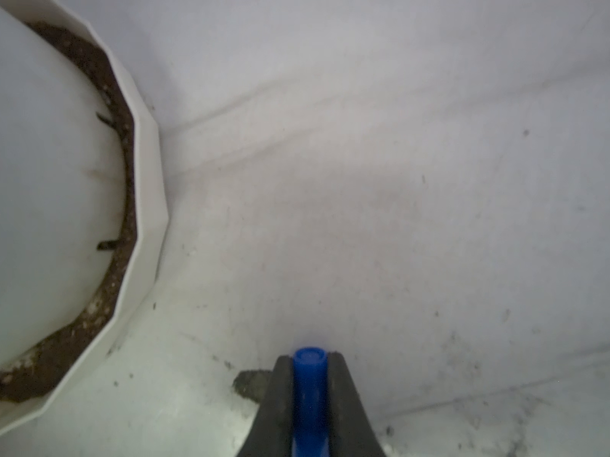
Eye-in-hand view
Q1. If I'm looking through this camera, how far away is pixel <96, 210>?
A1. Estimated at 8.9 cm.

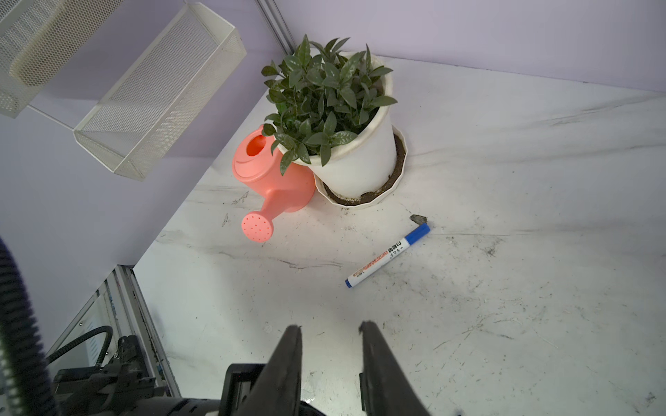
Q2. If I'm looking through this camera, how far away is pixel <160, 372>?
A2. Estimated at 42.0 cm.

